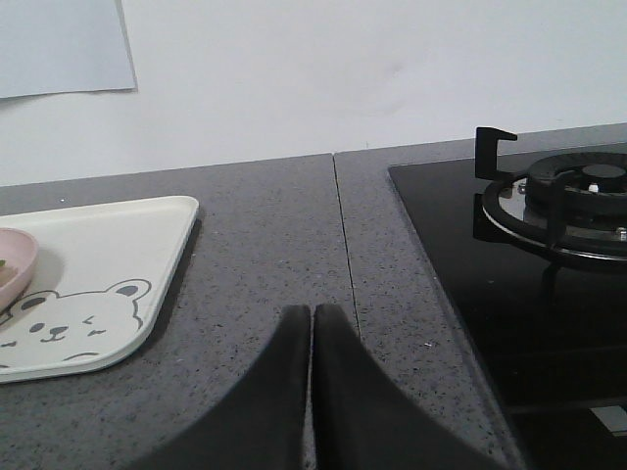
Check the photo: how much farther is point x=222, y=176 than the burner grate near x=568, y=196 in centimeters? 25.4
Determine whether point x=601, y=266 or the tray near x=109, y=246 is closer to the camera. point x=601, y=266
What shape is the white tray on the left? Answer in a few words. Rectangular with rounded corners
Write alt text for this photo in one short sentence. A white tray with a bear face drawing sits on a speckled grey counter beside a black stove.
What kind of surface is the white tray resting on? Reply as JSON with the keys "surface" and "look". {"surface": "countertop", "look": "dark grey and speckled"}
